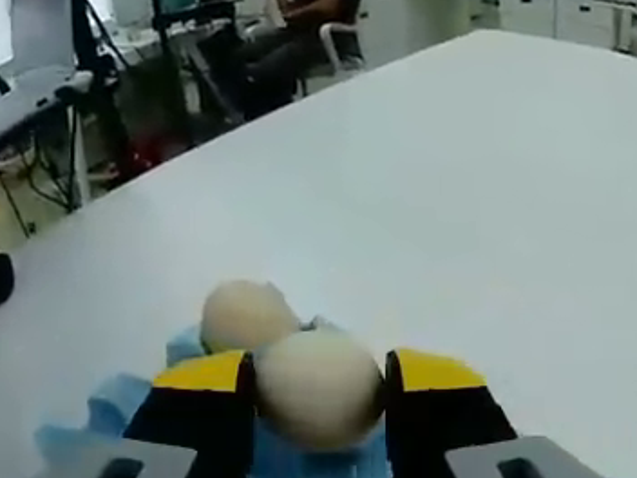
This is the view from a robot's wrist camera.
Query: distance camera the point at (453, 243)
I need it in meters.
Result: I'd say 0.244 m.
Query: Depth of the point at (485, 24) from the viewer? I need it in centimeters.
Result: The depth is 315.5 cm.
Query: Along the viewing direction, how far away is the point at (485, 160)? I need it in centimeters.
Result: Close to 31.7 cm.
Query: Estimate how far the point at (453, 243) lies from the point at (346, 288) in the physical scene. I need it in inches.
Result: Just about 3.1 in.
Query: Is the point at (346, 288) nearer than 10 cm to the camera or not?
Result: Nope
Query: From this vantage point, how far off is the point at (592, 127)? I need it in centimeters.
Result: Approximately 33.6 cm.
